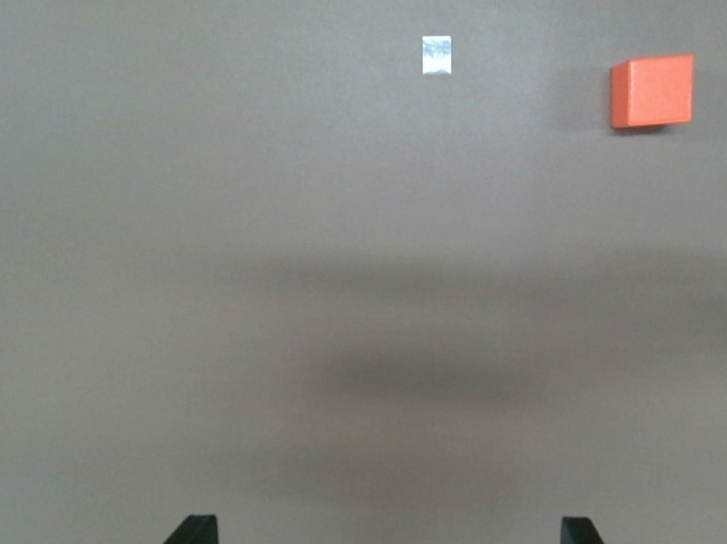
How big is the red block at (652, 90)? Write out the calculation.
True size ≈ 6.0 cm
Endpoints: (612, 90), (691, 90)
Apparent size = 691 - 612 = 79 px
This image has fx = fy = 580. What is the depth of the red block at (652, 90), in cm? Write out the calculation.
Depth = focal length × true size / apparent size = 580 × 6.0 / 79 = 44.1 cm
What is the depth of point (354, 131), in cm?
50.4
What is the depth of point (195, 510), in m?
0.614
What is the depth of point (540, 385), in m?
0.566
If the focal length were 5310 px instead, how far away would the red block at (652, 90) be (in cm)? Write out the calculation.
Depth = focal length × true size / apparent size = 5310 × 6.0 / 79 = 403.3 cm
